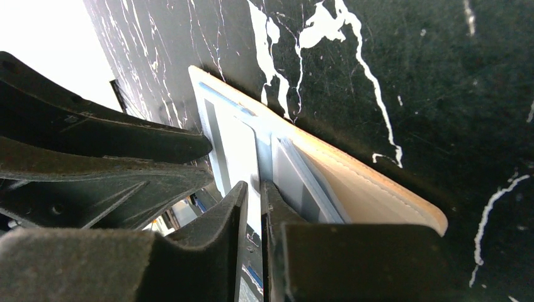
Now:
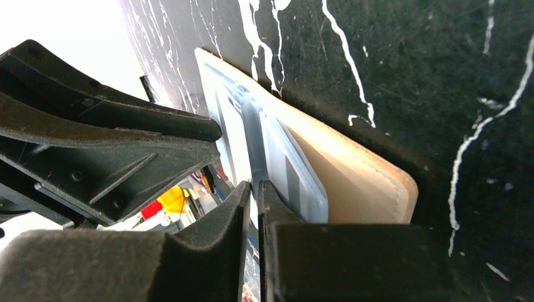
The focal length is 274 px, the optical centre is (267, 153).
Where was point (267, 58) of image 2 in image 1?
[283, 88]
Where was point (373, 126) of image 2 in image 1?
[399, 166]
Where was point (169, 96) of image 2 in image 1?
[147, 105]
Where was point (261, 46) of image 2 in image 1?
[275, 76]
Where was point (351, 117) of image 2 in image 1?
[375, 155]
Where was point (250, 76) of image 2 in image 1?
[259, 101]
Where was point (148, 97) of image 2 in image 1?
[119, 101]
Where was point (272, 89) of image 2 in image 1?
[285, 117]
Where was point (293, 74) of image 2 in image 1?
[313, 108]
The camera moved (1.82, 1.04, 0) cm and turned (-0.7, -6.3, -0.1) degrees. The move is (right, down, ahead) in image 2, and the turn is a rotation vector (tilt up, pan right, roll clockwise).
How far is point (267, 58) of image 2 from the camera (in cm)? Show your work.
In image 1: (283, 88)
Lens distortion: small
Without the rotation = (283, 88) rotated by (0.7, 6.3, 0.1) degrees = (314, 84)
Parallax in x = 314 − 267 = 47 px
Pixels from centre = 314 − 267 = 47 px
Depth = (focal length × move right − pixels from centre × move ahead) ÷ parallax = (274 × 1.82 − 47 × 0) ÷ 47 = (498.68 − 0) ÷ 47 = 498.68 ÷ 47 = 10.6 cm
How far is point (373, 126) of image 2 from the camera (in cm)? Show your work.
In image 1: (399, 166)
Lens distortion: small
Without the rotation = (399, 166) rotated by (0.7, 6.3, 0.1) degrees = (438, 164)
Parallax in x = 438 − 373 = 65 px
Pixels from centre = 438 − 267 = 171 px
Depth = (focal length × move right − pixels from centre × move ahead) ÷ parallax = (274 × 1.82 − 171 × 0) ÷ 65 = (498.68 − 0) ÷ 65 = 498.68 ÷ 65 = 7.7 cm
